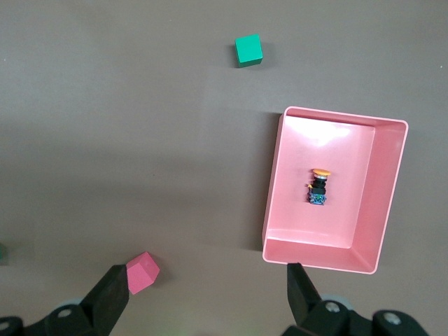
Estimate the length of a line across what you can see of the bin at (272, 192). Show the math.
Physical size ≈ 25.0 cm
Edge pixels: (270, 181), (392, 200)
Apparent size = √((392 − 270)² + (200 − 181)²) = 123 px
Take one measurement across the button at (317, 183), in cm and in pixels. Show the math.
Physical size ≈ 7.7 cm
Edge pixels: (315, 203), (320, 170)
Apparent size = √((320 − 315)² + (203 − 170)²) = 33 px
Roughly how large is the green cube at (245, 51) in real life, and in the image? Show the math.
Physical size ≈ 5.3 cm
Edge pixels: (236, 53), (261, 48)
Apparent size = √((261 − 236)² + (53 − 48)²) = 25 px
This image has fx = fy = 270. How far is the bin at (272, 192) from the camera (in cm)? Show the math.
Distance from the camera = focal length × physical size ÷ apparent size = 270 × 25.0 ÷ 123 = 54.9 cm
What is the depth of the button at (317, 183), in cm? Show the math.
Distance from the camera = focal length × physical size ÷ apparent size = 270 × 7.7 ÷ 33 = 63.0 cm
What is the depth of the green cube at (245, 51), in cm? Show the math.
Distance from the camera = focal length × physical size ÷ apparent size = 270 × 5.3 ÷ 25 = 57.2 cm
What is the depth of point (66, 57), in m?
0.608
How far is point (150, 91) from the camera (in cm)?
61.6
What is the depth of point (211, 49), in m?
0.598
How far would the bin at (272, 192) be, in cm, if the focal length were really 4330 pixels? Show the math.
Distance from the camera = focal length × physical size ÷ apparent size = 4330 × 25.0 ÷ 123 = 880.1 cm
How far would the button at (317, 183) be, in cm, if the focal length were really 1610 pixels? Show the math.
Distance from the camera = focal length × physical size ÷ apparent size = 1610 × 7.7 ÷ 33 = 375.7 cm
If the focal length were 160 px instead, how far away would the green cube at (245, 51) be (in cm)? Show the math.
Distance from the camera = focal length × physical size ÷ apparent size = 160 × 5.3 ÷ 25 = 33.9 cm
